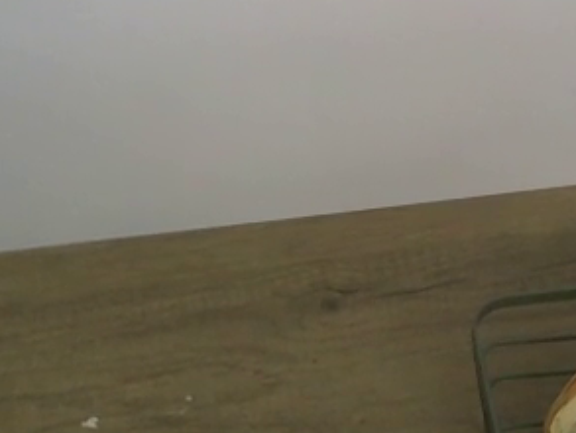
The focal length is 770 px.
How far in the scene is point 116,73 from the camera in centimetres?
53.3

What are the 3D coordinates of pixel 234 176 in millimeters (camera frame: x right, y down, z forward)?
(-38, -30, 602)

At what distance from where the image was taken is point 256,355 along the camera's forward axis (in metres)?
0.546

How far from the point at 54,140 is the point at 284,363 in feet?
0.733

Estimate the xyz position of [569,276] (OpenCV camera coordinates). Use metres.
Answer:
(0.213, 0.046, 0.561)

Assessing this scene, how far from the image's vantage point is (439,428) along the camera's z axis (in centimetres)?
48.8

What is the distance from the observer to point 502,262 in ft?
1.894

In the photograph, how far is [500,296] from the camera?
0.555m

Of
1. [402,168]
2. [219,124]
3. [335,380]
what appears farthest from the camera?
[402,168]

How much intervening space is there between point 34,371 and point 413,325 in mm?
264

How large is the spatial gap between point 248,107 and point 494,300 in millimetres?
226

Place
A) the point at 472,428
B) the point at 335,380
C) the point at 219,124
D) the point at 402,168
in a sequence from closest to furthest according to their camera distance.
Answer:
the point at 472,428, the point at 335,380, the point at 219,124, the point at 402,168

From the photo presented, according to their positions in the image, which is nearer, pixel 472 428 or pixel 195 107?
pixel 472 428

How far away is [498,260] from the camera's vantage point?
0.579m

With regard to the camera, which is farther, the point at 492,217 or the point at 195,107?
the point at 492,217

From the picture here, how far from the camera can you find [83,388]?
1.782 ft

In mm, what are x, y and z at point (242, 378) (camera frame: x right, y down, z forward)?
(-29, 110, 534)

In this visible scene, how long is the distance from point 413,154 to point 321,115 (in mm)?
83

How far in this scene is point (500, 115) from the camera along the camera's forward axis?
0.571 metres

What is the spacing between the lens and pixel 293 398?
518 mm

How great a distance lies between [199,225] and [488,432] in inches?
11.18

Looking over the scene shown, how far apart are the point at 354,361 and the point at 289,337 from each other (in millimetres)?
51

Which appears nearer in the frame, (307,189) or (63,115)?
(63,115)
